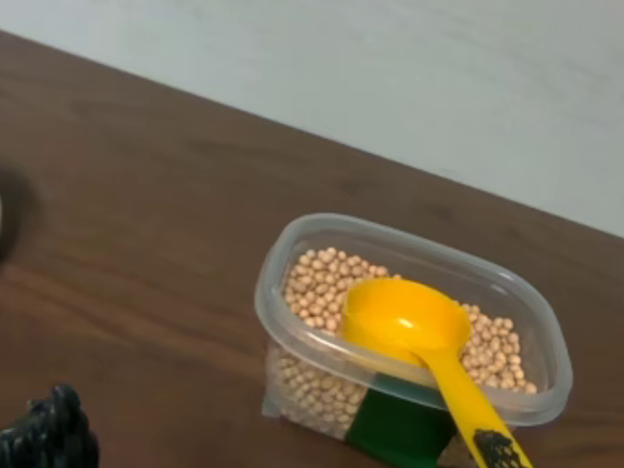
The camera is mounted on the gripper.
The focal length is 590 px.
Q1. I'd like the distance from the camera to the tub located at (x=324, y=394). I need it in inches. Digits only.
A1. 11.3

Q2. I'd like the distance from the camera to the spot at pixel (x=301, y=334). I need it in inches. Digits only.
A2. 10.3

Q3. I'd like the distance from the camera to the spot at pixel (x=473, y=368). I need it in inches. Digits only.
A3. 11.7

